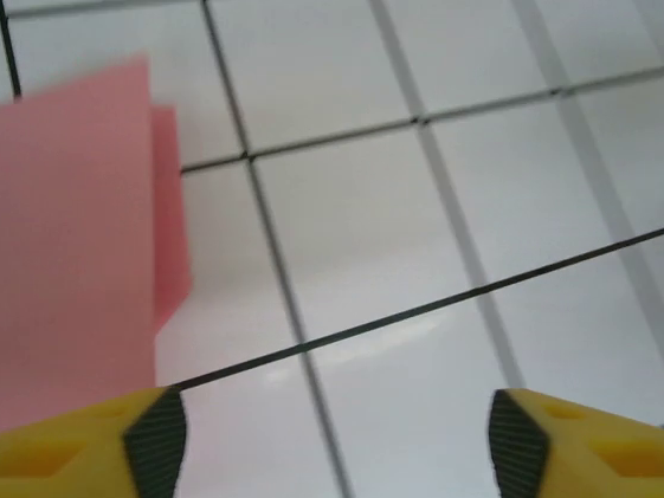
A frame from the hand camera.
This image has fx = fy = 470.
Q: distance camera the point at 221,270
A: ~22.6 centimeters
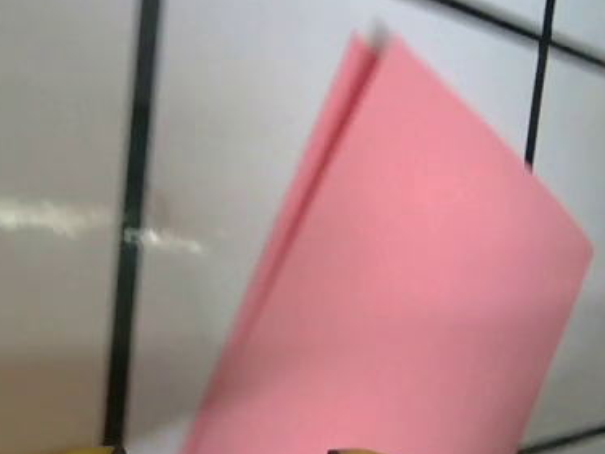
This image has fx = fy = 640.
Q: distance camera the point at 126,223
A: ~8.9 centimeters
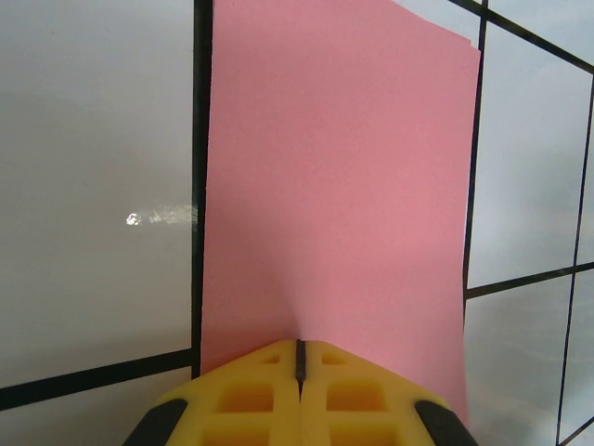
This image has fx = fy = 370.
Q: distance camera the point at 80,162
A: ~6.5 centimeters
